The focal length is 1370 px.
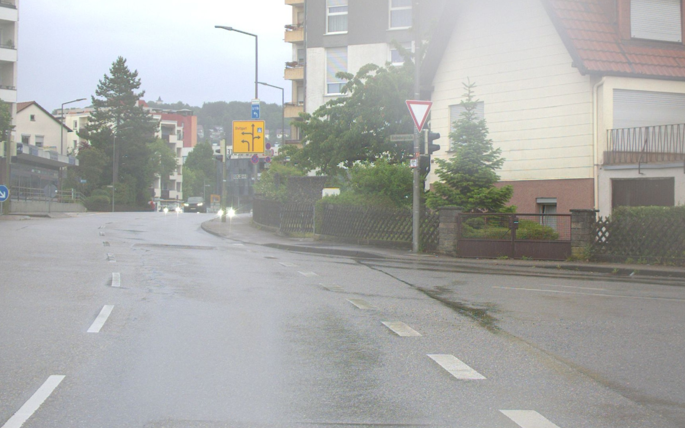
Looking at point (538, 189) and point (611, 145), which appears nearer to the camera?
point (611, 145)

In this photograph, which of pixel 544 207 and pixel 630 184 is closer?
pixel 630 184

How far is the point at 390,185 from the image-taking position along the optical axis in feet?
119

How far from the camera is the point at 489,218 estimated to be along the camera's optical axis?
31618mm

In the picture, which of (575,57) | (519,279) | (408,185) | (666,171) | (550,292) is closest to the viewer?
(550,292)

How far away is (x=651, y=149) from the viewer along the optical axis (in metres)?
33.1

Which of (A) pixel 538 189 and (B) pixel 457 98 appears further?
(B) pixel 457 98

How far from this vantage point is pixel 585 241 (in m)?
28.9

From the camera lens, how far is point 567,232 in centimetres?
3191

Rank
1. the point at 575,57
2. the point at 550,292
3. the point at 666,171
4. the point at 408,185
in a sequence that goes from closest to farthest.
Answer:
the point at 550,292, the point at 666,171, the point at 575,57, the point at 408,185

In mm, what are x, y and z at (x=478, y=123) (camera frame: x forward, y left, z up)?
(32390, -3212, 2123)

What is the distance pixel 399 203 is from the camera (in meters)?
36.1

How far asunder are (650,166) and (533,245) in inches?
143

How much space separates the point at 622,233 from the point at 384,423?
2423 cm

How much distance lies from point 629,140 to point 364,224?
677 centimetres

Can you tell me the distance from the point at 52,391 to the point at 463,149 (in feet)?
75.9

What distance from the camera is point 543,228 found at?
31880 mm

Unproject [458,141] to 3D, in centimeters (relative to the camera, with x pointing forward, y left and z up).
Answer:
(3824, -324, 201)

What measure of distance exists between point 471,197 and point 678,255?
17.8 feet

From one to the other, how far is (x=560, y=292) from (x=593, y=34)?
46.3 feet

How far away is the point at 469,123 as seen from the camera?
3249 cm

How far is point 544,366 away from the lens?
1208 cm

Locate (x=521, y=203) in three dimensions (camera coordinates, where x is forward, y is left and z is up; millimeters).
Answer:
(35564, -4642, 279)
